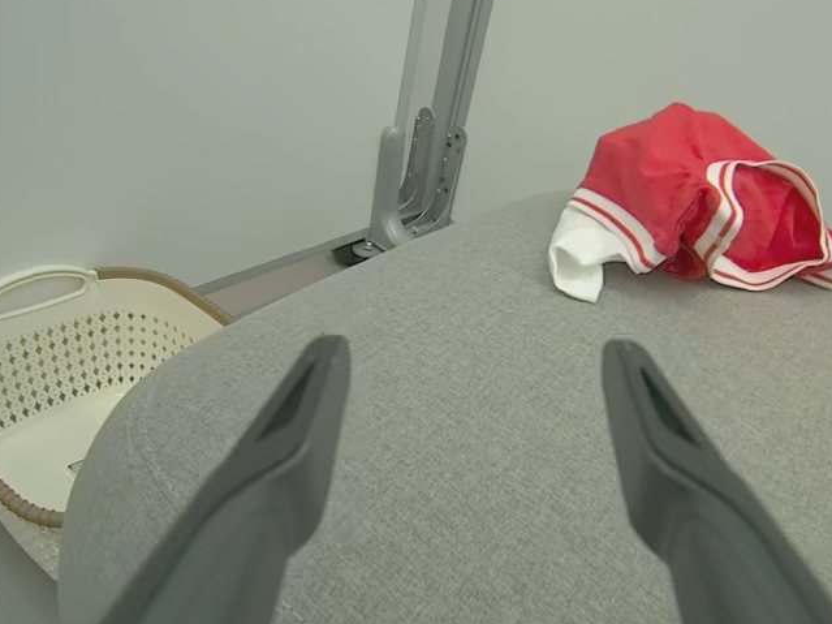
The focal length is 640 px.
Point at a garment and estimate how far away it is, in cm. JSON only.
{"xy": [703, 209], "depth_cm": 36.2}
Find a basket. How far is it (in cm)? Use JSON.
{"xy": [47, 371], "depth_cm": 65.0}
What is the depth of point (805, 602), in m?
0.063
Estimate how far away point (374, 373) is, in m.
0.310
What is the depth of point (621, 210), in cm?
41.4
